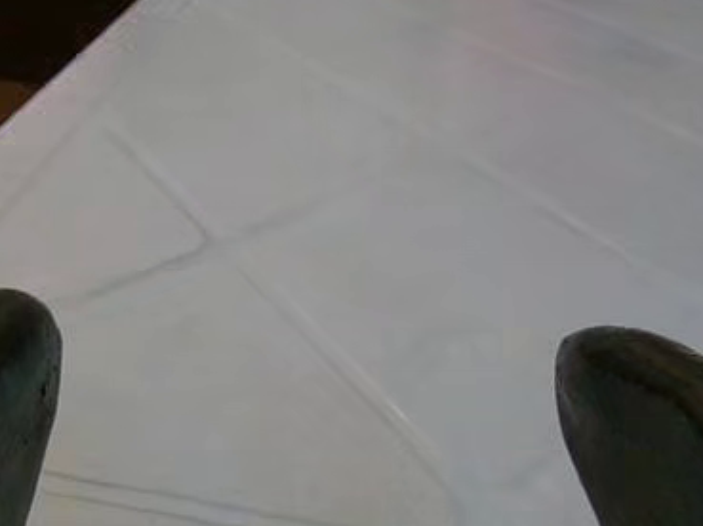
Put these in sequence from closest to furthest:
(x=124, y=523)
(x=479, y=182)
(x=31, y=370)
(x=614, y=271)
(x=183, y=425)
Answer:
(x=31, y=370) < (x=124, y=523) < (x=183, y=425) < (x=614, y=271) < (x=479, y=182)

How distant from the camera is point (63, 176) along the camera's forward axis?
256mm

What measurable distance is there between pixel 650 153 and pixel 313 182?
0.480 ft

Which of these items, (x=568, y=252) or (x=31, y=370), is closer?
(x=31, y=370)

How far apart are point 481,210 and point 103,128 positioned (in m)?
0.144

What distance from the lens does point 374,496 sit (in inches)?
6.37

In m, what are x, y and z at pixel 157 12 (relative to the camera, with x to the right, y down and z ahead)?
(-0.105, -0.135, 0.413)

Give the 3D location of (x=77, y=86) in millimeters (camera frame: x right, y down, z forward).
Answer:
(-117, -75, 321)

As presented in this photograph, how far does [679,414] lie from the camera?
80 millimetres

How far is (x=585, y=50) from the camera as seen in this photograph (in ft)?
1.424

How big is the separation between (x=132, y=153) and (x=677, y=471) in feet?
0.770

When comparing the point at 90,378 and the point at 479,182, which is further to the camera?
the point at 479,182

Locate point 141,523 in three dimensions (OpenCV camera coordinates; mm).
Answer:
(-41, 51, 147)

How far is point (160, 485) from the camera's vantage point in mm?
155

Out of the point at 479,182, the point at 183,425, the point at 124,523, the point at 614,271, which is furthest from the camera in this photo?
the point at 479,182

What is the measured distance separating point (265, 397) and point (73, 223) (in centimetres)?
9.5

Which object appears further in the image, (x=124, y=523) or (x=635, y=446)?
(x=124, y=523)

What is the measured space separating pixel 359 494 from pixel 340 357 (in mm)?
43

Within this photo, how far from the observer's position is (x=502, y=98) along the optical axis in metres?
0.362

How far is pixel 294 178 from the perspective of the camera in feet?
0.898

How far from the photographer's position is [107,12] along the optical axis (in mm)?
484

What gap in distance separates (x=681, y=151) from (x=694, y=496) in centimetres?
28.7

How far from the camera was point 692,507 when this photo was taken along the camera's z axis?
7.6 centimetres
